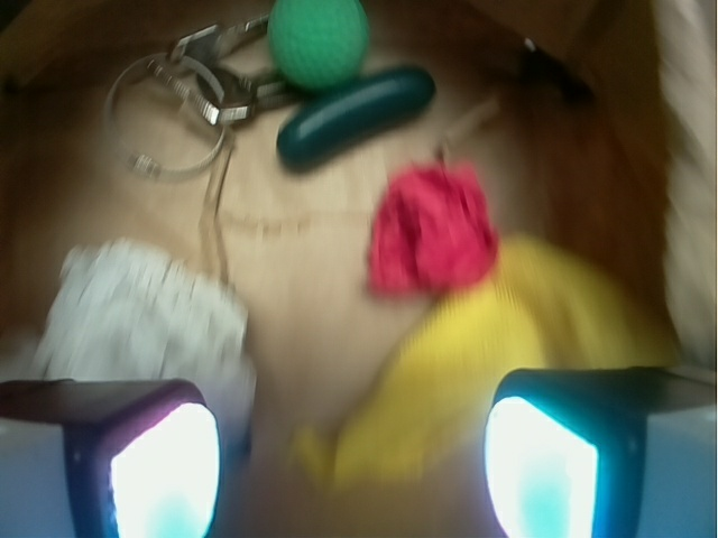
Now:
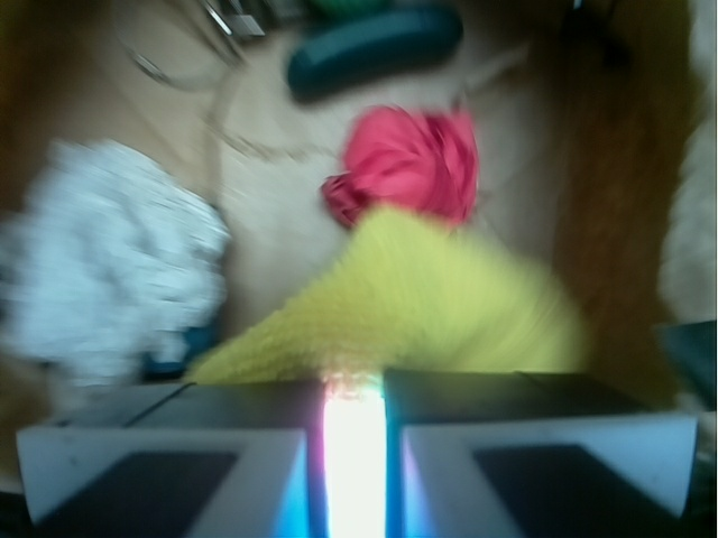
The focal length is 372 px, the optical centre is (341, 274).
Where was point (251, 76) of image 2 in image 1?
[244, 156]
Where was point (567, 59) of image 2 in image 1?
[530, 98]
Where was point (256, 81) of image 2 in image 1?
[249, 160]
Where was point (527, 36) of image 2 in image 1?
[491, 82]
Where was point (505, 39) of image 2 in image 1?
[472, 88]
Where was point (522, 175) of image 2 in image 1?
[508, 209]
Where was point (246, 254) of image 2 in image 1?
[263, 328]
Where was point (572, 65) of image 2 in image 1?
[536, 103]
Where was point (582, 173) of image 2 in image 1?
[562, 199]
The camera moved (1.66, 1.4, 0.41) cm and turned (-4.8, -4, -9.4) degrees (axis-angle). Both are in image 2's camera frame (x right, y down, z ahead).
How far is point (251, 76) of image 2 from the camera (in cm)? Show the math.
Match in image 1: (244, 156)
Lens distortion: small
Corrected for the turn = (244, 156) rotated by (4.8, 4, 9.4) degrees = (292, 110)
Disparity in x = 292 - 251 = 41 px
Pixels from centre = 292 - 341 = -49 px
Depth = (focal length * move right - pixels from centre * move ahead) / disparity = (372 * 1.66 - (-49) * 0.41) / 41 = (617.52 - (-20.09)) / 41 = 637.61 / 41 = 15.6 cm
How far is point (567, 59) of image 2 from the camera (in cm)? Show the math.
Match in image 1: (530, 98)
Lens distortion: too large to triangulate
Estimated depth: about 15.8 cm
